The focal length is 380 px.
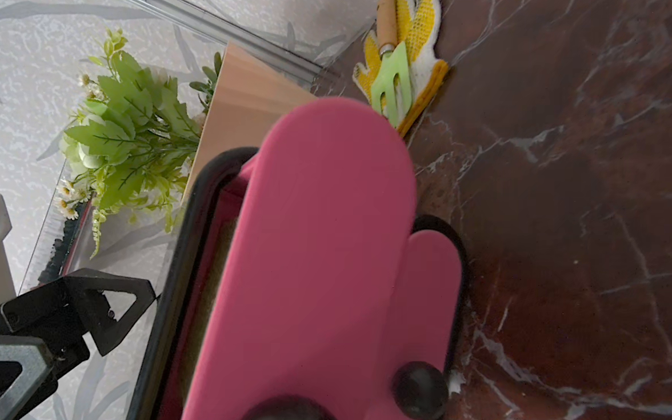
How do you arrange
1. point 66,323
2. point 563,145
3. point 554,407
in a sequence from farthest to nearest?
point 66,323, point 563,145, point 554,407

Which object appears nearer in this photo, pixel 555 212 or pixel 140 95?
pixel 555 212

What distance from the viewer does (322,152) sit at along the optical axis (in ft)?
0.300

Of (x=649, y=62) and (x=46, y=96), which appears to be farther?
(x=46, y=96)

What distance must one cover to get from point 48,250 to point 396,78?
60.9 cm

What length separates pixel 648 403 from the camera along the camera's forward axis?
16.7cm

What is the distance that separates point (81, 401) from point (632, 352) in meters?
0.842

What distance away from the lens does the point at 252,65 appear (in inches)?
17.23

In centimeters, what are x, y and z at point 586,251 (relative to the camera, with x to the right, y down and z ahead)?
(12.2, 2.0, 20.9)

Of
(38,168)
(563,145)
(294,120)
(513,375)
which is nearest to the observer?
(294,120)

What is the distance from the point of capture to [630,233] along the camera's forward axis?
0.194 metres

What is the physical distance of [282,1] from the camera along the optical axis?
0.647m

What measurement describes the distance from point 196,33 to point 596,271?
772 millimetres

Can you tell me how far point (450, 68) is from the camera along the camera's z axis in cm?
36.5

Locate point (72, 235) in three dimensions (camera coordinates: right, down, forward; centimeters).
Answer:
(-44.2, 3.9, 58.9)

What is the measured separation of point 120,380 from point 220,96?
23.88 inches

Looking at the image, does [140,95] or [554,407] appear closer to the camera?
[554,407]

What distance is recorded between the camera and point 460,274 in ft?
0.792

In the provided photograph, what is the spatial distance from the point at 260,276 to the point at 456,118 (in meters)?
0.283

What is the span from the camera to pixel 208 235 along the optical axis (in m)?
0.196

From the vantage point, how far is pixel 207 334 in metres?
0.087

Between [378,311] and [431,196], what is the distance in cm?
24.6

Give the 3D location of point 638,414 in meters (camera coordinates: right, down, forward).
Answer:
(0.120, 0.077, 0.169)
